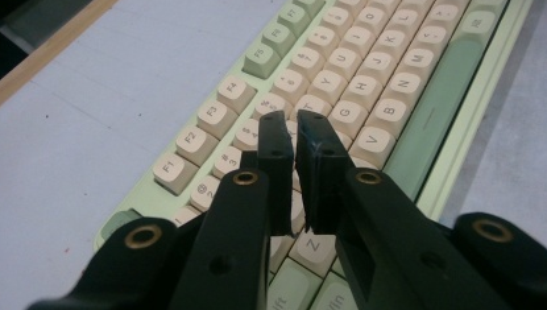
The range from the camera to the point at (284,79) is 16.2 centimeters.
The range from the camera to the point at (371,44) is 16.9 centimeters.
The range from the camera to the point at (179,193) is 15.0 centimeters.
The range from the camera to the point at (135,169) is 20.6 centimeters.
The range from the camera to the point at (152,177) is 15.9 centimeters.
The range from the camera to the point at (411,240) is 5.6 centimeters.
